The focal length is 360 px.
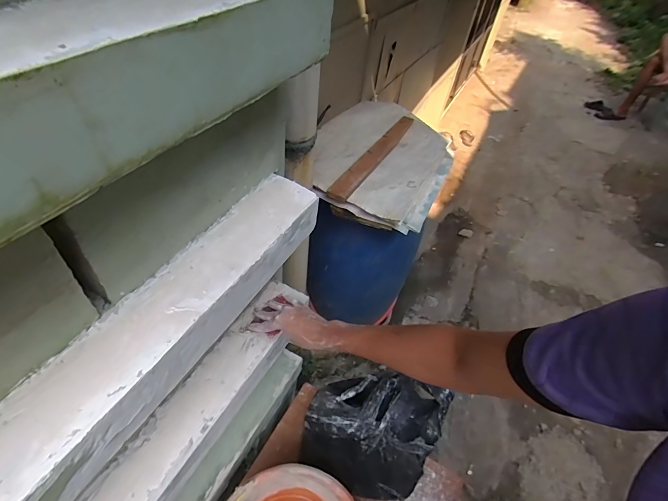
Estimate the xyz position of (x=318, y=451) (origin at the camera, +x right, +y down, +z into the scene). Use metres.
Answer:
(-0.033, 0.432, 0.783)

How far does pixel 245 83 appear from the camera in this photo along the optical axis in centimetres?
31.3

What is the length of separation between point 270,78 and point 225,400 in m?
0.513

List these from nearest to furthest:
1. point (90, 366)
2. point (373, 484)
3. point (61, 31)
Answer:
point (61, 31) < point (90, 366) < point (373, 484)

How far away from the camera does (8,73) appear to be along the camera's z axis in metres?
0.167

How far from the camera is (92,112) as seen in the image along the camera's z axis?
20.8 cm

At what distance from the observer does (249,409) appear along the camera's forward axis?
880 mm

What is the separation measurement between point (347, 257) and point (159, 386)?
840 millimetres

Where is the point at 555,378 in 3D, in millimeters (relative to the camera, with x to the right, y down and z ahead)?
(194, 113, 320)

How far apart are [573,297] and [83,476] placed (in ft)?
6.759

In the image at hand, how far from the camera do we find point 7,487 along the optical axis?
0.287 metres

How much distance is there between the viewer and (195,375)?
0.634 meters

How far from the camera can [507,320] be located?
1.662 metres

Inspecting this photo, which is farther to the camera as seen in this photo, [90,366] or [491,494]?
[491,494]

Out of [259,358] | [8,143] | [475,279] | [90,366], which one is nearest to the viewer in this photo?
[8,143]

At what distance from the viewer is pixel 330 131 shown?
1.183 m

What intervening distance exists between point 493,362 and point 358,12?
122.1cm

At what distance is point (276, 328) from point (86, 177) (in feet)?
1.579

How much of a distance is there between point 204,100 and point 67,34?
0.305ft

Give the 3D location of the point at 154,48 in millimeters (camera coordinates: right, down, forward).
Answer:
(-112, -126, 228)

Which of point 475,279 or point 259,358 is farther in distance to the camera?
point 475,279

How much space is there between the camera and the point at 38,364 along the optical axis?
0.347 metres

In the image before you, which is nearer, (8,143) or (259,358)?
(8,143)
